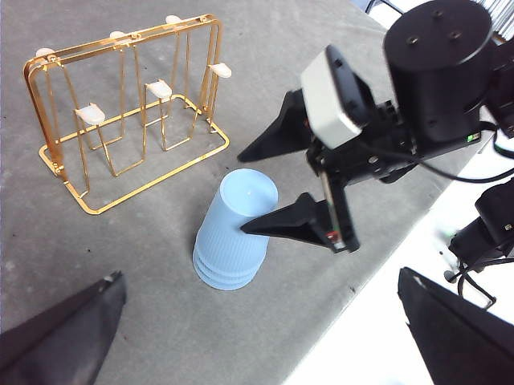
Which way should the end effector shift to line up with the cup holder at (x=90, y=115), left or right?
left
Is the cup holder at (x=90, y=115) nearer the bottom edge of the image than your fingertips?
no
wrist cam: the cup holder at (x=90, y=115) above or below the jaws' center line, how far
1.7 centimetres up
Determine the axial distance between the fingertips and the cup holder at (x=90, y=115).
25.4 centimetres
